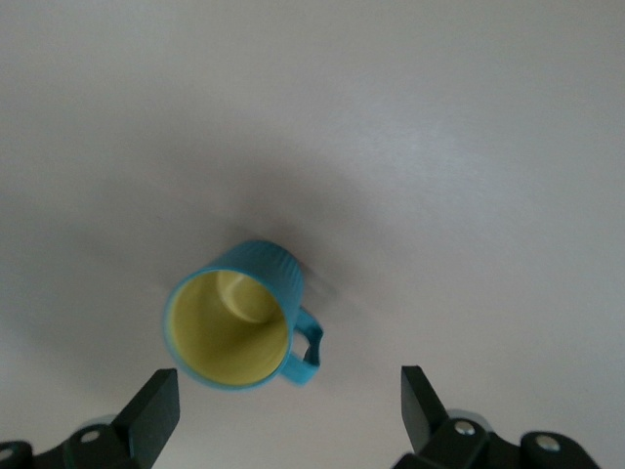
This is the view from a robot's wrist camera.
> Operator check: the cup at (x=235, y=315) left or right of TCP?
left
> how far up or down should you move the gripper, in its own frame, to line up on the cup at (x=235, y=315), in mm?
26 mm down
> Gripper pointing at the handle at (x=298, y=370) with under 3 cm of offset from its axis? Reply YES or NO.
NO
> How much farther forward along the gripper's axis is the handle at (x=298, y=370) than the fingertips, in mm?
114 mm
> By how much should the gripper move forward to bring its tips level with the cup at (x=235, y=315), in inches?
6.2 in
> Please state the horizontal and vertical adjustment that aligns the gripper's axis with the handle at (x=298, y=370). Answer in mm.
1 mm to the left / 55 mm down
